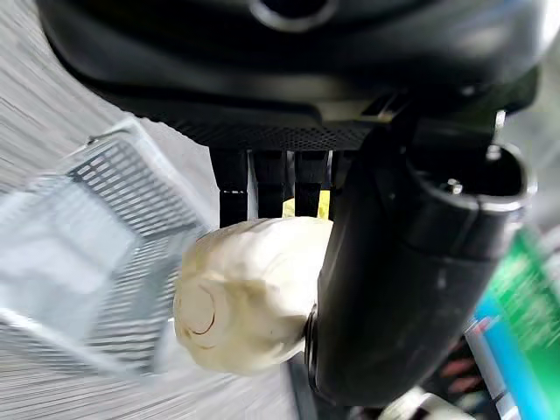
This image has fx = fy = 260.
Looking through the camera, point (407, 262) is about 5.5 centimeters away.
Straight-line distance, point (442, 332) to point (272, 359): 5.7 centimeters.
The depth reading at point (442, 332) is 6.3 centimeters.
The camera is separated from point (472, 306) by 6.2 centimeters.
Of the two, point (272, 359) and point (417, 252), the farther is point (272, 359).
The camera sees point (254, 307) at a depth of 9.1 centimeters.
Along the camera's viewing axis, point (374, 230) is 5.7 centimeters out.
